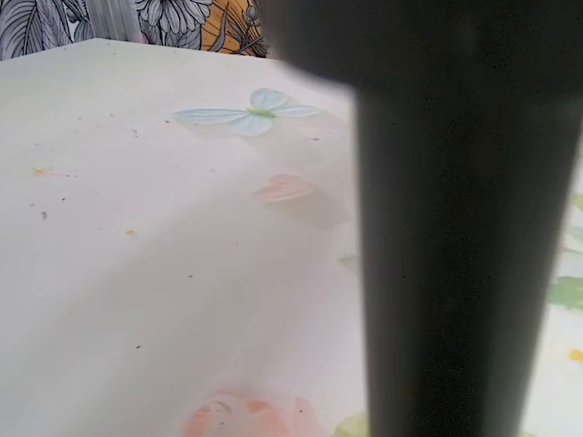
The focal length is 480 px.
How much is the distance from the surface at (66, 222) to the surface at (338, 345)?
6.9 in
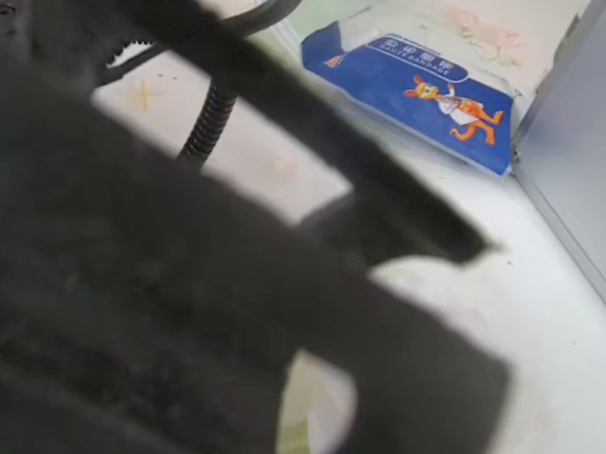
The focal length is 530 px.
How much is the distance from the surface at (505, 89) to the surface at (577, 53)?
2.5 in
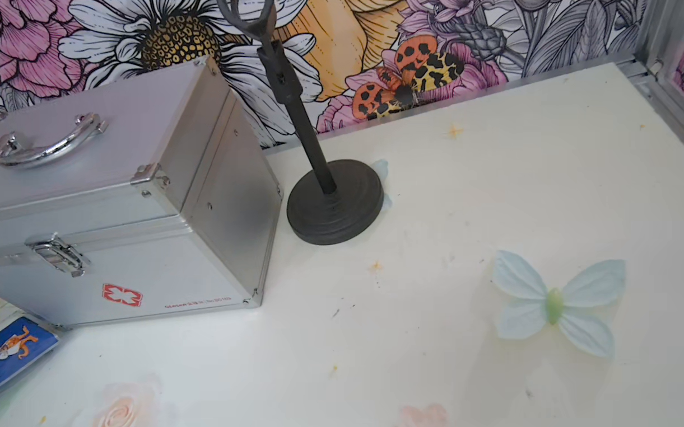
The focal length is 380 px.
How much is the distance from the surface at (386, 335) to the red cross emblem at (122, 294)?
10.2 in
